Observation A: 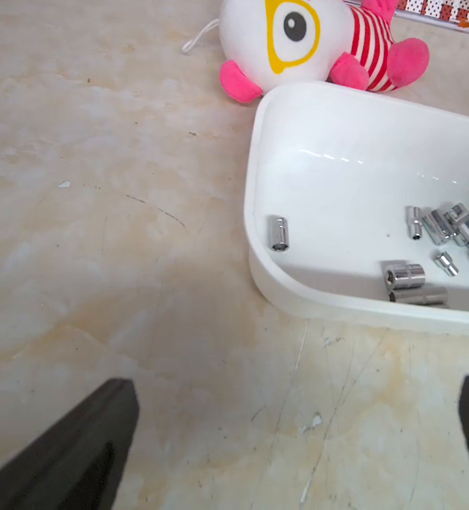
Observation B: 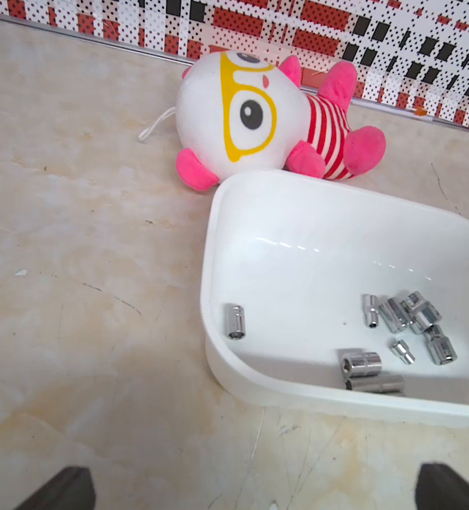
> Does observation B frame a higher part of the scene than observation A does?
yes
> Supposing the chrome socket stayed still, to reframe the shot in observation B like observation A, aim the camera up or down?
down
